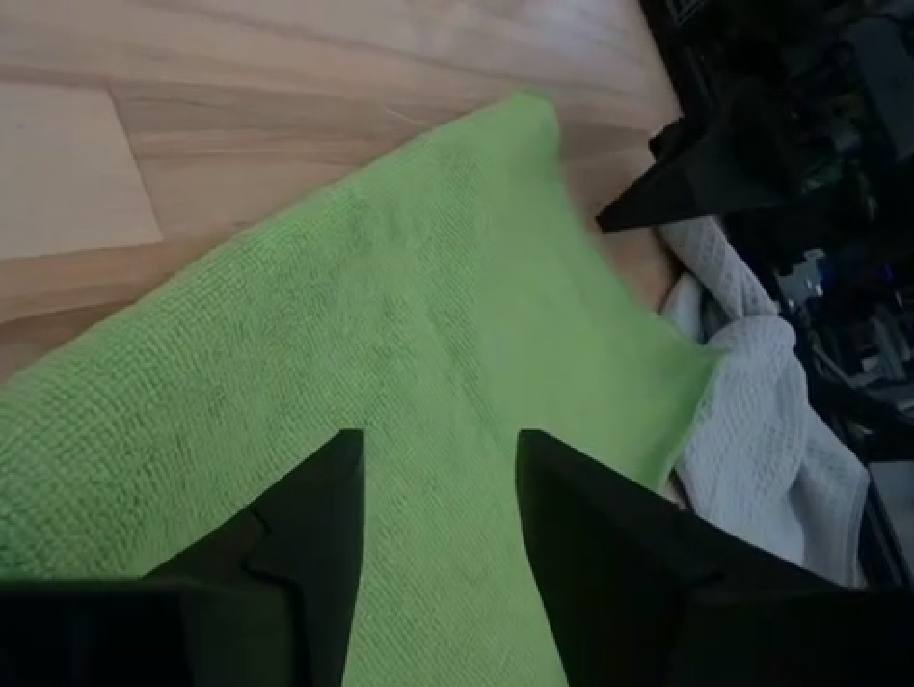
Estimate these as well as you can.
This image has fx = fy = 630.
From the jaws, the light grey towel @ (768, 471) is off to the right as seen in the photo.
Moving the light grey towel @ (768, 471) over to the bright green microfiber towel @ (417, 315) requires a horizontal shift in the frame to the left.
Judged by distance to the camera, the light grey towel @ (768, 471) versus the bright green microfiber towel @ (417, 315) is farther.
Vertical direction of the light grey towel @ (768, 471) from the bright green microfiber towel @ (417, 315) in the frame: down
